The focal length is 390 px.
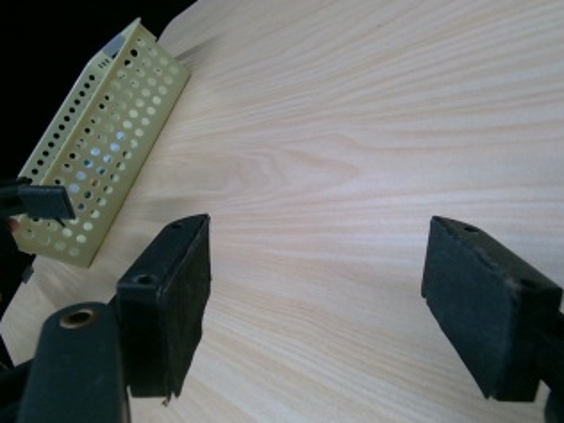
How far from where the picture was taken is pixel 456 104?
0.597 ft

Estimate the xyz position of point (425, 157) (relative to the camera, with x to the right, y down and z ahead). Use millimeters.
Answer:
(67, -25, 180)

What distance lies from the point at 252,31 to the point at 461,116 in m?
0.301

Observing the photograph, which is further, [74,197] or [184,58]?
[184,58]

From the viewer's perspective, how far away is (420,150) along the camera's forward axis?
0.605 feet

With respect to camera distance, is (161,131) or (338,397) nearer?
(338,397)

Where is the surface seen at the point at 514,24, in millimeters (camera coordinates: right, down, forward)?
(108, -87, 180)

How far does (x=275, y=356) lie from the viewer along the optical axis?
187 millimetres

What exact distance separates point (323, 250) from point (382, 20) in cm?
16.2

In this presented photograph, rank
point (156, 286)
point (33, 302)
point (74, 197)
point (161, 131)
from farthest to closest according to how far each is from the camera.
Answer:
point (33, 302)
point (161, 131)
point (74, 197)
point (156, 286)

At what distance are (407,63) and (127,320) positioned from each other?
0.208 metres

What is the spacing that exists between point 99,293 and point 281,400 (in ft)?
0.874

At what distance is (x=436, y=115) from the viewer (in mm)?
187

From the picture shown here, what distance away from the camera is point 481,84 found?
177mm

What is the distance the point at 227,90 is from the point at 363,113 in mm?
198

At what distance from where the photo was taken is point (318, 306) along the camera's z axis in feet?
0.603

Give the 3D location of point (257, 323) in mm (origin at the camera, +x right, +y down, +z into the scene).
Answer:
(-13, 60, 207)

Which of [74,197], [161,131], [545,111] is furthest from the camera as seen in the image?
[161,131]

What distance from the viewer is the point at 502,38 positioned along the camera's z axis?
18.1 centimetres

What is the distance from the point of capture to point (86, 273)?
1.386 ft

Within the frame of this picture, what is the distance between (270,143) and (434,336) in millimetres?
181

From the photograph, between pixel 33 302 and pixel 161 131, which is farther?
pixel 33 302

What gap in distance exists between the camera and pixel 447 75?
0.194 metres
